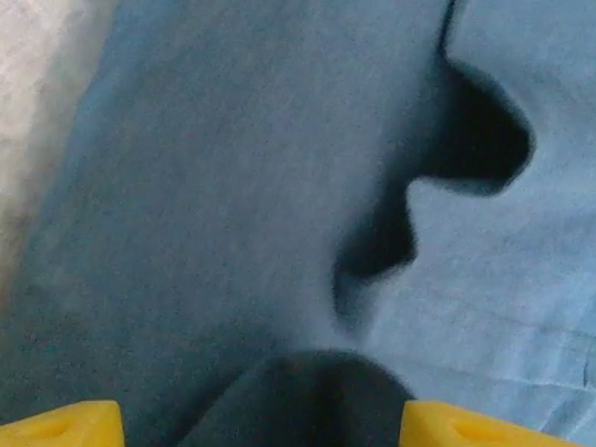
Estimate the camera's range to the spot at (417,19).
5.2 inches.
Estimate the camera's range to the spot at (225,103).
4.1 inches.
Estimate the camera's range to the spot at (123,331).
4.1 inches.
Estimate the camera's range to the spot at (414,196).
5.2 inches.
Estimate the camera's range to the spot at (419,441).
3.4 inches.
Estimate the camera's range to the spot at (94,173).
3.6 inches.
